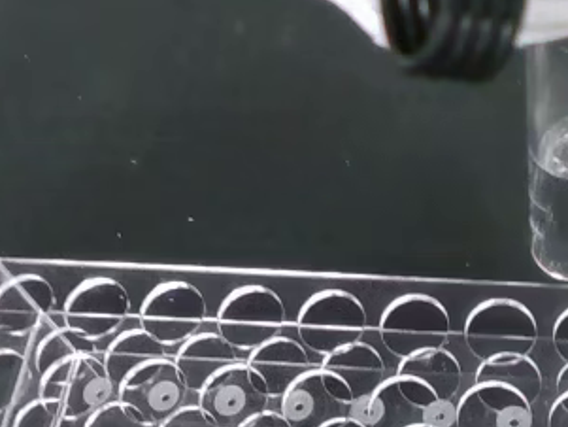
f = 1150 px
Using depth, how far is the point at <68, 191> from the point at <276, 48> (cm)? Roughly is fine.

10 cm

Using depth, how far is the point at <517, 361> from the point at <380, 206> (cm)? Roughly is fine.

8 cm

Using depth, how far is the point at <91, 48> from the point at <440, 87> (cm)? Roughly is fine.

15 cm

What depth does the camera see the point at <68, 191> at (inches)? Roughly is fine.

18 in

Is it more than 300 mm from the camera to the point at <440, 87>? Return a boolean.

True

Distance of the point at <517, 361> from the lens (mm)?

379 mm

